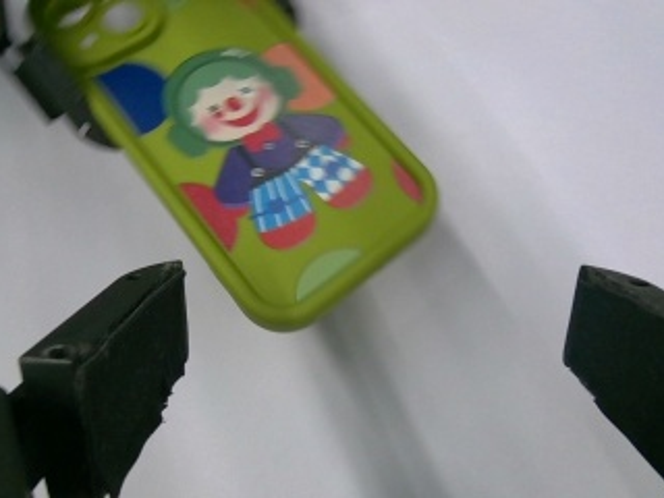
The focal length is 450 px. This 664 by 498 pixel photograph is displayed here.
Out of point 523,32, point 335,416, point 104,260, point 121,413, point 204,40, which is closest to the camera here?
point 121,413

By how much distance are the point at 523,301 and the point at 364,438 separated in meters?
0.092

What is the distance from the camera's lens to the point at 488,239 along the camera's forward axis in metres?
0.214

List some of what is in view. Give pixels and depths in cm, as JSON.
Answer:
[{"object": "case", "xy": [266, 156], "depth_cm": 14.6}]

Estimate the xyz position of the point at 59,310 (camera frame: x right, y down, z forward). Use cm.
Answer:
(-12.4, 2.8, 20.4)

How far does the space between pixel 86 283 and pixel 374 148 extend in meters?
0.151

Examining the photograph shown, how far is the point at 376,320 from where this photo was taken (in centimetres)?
19.9

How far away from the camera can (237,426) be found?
7.17 inches

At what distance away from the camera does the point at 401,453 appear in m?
0.177

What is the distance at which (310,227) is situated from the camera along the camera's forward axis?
0.454ft

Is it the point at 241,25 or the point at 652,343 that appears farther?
the point at 241,25

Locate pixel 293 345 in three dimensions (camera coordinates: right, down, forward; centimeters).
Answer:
(-1.7, 4.2, 19.5)

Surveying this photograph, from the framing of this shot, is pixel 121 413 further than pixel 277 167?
No

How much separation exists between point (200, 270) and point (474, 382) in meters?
0.131

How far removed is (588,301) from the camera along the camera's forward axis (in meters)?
0.079

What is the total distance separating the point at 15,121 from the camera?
25.2 cm

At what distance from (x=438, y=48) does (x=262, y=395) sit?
21.9 cm

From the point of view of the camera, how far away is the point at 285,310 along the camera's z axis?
0.421 ft
